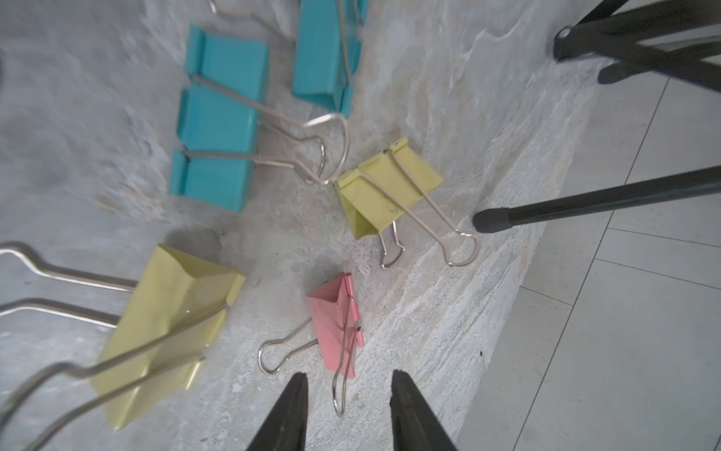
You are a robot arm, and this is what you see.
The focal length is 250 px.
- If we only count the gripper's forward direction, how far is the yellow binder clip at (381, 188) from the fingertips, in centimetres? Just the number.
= 6.0
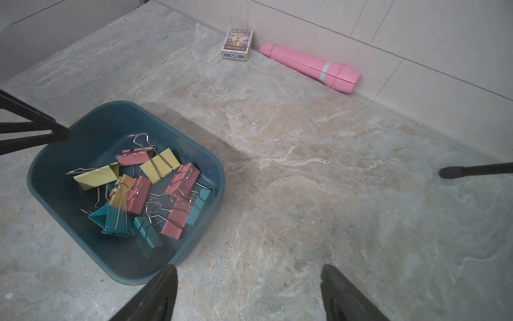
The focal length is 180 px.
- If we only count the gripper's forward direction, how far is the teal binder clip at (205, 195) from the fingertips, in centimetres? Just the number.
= 15.2
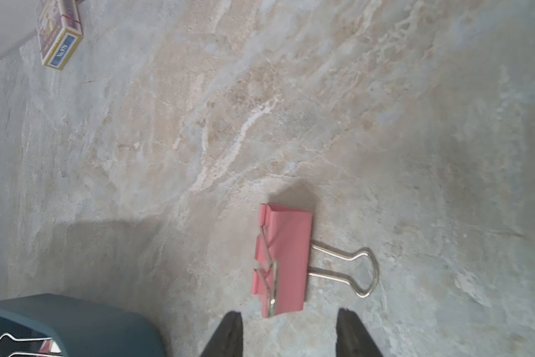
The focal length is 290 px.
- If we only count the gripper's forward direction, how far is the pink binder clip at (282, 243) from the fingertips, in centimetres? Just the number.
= 5.4
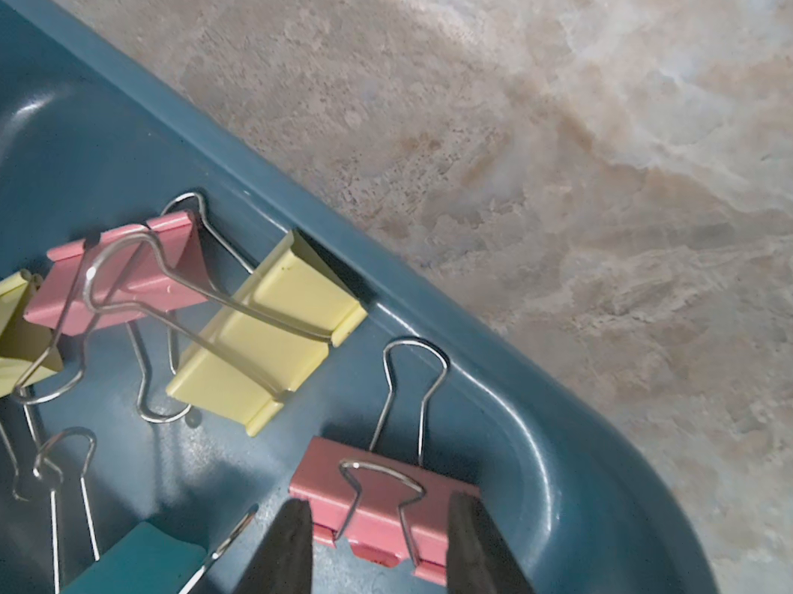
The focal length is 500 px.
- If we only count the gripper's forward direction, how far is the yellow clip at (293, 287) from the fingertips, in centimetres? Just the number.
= 5.4
